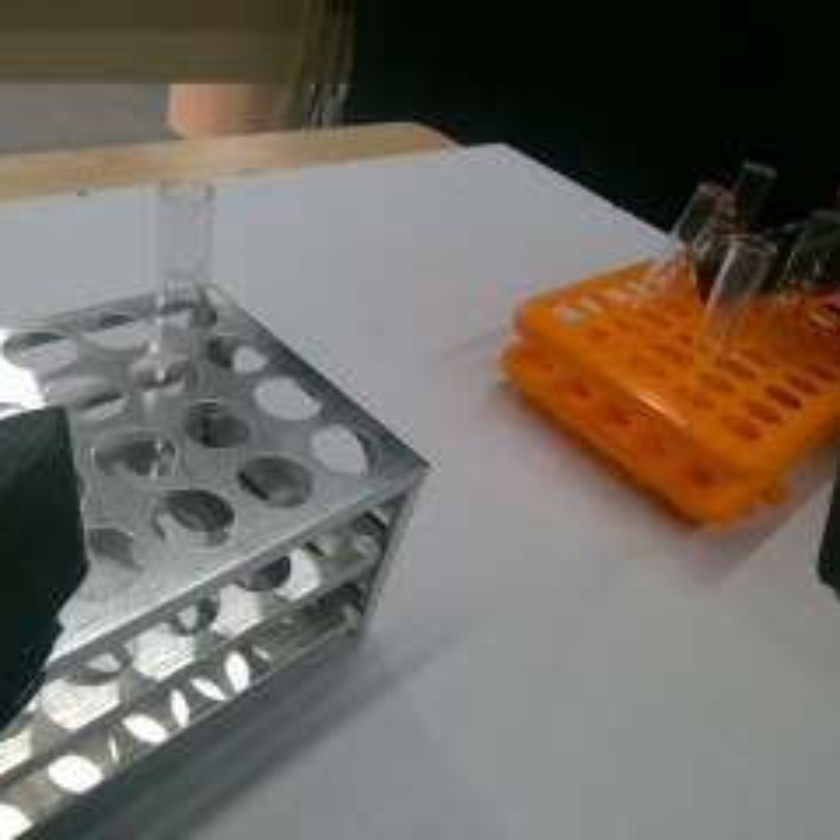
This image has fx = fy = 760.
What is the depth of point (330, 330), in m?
0.38
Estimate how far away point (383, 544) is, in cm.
21.7
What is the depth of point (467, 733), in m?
0.23
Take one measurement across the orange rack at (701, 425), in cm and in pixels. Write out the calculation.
Actual span: about 12.4 cm
Opposite edges: (590, 281), (812, 445)
Apparent span = sqrt((812 - 590)^2 + (445 - 281)^2) = 276 px
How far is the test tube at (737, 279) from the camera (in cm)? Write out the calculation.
Actual span: about 4.9 cm
Opposite edges: (704, 354), (757, 235)
Apparent span = sqrt((757 - 704)^2 + (354 - 235)^2) = 130 px
Depth = focal length * actual span / apparent span = 760 * 4.9 / 130 = 28.6 cm
